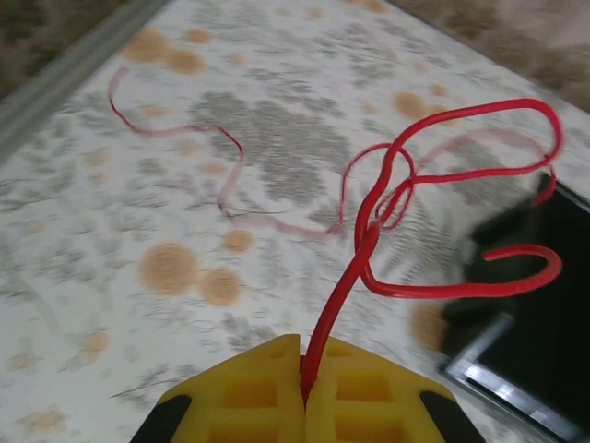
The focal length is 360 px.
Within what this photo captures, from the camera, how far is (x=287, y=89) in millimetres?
361

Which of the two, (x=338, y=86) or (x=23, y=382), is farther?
(x=338, y=86)

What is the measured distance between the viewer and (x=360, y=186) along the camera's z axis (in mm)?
337

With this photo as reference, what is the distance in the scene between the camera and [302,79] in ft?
1.221

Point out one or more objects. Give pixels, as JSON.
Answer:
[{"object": "red cable", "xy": [433, 176]}]

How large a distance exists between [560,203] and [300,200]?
22.0 cm

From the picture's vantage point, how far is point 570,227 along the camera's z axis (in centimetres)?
31.2

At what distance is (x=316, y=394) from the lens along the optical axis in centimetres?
6.4

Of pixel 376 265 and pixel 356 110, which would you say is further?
pixel 356 110

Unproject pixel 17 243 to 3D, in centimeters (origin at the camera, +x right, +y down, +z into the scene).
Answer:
(-19.3, 1.4, 24.4)

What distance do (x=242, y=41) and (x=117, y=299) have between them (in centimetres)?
28.1

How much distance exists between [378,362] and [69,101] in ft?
1.078

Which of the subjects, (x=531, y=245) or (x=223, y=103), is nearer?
(x=531, y=245)

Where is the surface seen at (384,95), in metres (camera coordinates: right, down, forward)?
(0.096, -0.140, 0.395)

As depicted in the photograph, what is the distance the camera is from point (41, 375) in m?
0.219

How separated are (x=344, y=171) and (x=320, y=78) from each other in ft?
0.369

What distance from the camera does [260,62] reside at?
0.367 meters

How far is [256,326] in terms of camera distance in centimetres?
26.4
